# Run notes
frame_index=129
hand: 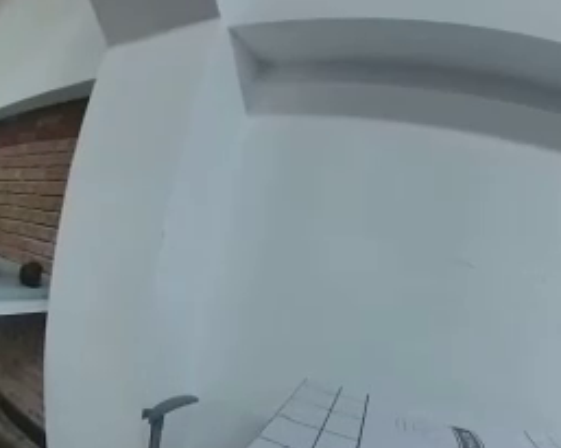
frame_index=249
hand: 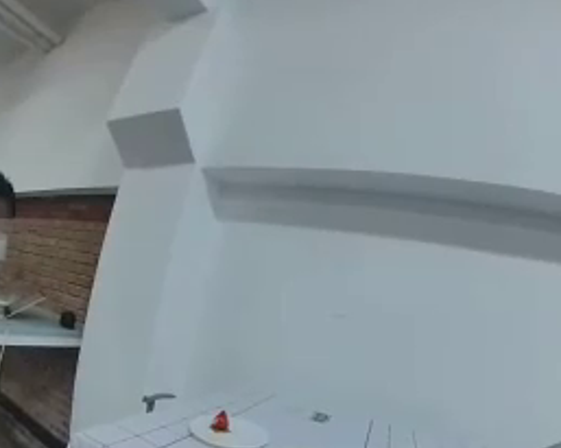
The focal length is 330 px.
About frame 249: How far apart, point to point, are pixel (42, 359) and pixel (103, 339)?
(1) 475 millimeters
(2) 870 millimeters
2
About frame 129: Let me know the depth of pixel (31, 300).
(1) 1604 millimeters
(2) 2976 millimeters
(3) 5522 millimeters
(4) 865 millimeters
4
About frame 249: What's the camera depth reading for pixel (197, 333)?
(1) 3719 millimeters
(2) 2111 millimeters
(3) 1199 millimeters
3
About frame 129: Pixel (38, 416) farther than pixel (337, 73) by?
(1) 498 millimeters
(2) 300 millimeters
2
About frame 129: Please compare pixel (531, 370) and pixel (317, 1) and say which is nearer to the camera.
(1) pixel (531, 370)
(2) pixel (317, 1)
1
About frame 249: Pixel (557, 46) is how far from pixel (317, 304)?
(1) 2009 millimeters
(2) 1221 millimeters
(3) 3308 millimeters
2
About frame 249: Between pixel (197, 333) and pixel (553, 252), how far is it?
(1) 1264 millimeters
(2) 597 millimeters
1
